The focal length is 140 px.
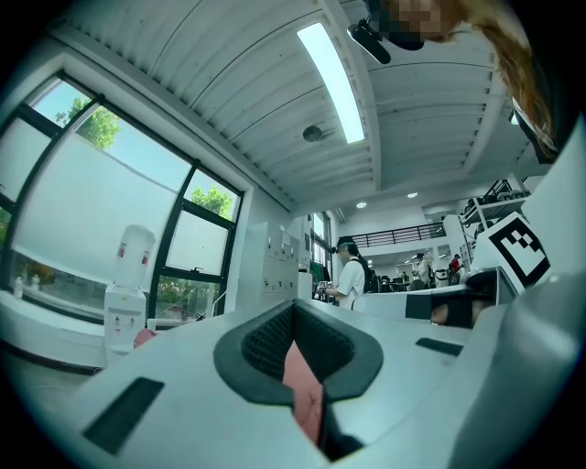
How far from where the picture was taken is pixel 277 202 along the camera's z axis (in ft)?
9.756

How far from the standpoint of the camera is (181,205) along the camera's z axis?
148.0cm

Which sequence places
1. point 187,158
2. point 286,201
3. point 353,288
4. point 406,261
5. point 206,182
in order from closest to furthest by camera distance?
point 353,288
point 187,158
point 206,182
point 286,201
point 406,261

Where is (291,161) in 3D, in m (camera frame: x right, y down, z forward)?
(0.010, -1.185, 2.176)

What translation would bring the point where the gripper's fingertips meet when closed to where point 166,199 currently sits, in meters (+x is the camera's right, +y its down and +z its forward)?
(-1.524, -0.458, 1.221)

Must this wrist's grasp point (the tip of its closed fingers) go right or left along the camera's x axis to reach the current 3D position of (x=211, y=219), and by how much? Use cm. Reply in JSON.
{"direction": "left", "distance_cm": 116.4}

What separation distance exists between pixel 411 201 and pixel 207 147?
5.829 m

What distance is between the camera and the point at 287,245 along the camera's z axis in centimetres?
218.1

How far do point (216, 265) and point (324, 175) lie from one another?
7.762 ft

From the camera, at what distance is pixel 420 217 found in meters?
3.696

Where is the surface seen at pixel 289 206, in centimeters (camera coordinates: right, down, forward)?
(-3.0, -61.5, 325.0)

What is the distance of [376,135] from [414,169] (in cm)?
138.2

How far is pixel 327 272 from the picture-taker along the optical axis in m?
4.230

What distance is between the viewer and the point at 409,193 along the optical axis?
7.306 feet

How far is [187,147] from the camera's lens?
145.0 cm

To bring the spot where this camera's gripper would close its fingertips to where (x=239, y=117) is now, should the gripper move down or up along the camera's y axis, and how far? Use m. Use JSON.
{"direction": "up", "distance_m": 1.538}

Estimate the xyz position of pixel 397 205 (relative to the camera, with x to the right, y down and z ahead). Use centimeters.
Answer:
(374.7, -94.3, 414.1)

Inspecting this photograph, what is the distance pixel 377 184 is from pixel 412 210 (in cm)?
311.3

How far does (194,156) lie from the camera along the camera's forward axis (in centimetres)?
161.8

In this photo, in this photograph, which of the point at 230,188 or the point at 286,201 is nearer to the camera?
the point at 230,188

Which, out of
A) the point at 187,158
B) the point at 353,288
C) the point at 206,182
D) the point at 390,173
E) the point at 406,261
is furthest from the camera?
the point at 406,261

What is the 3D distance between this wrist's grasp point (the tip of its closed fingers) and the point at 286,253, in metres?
2.029

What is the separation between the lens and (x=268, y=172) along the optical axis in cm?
243.4

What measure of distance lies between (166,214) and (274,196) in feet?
6.250

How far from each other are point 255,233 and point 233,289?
85.9 cm

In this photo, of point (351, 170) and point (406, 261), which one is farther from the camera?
point (406, 261)
